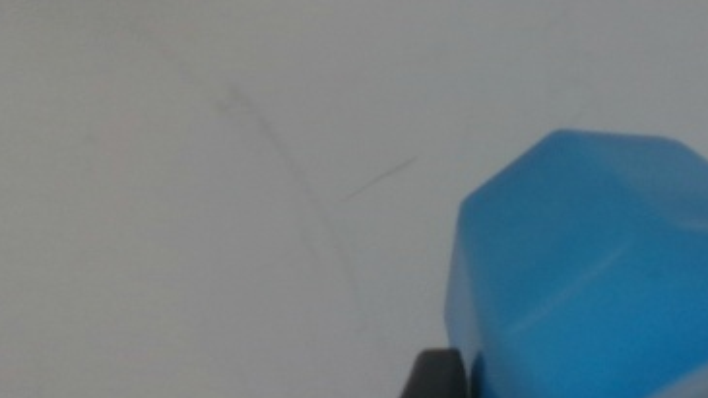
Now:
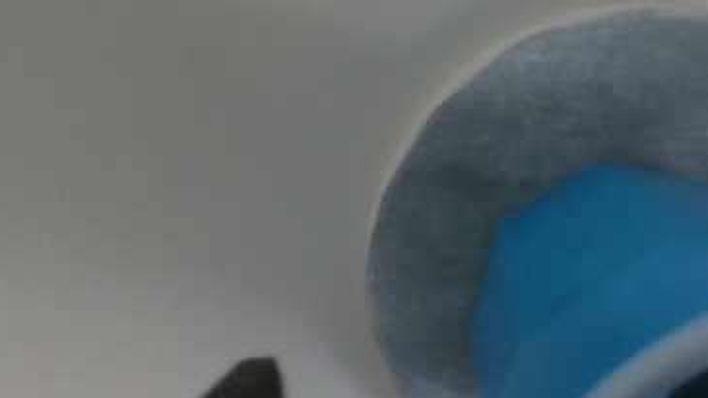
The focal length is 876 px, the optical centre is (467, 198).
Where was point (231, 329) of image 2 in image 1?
out of view
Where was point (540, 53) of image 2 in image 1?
out of view
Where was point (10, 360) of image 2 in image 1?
out of view
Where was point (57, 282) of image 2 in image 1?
out of view
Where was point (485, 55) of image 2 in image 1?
out of view
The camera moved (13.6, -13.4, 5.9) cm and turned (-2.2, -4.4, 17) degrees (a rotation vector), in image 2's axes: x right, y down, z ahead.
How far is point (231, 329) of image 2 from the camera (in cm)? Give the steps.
Same point in image 1: out of view, so can't triangulate
Depth ≈ 15.5 cm
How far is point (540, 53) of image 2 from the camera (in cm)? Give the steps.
Same point in image 1: out of view, so can't triangulate
Depth ≈ 14.7 cm
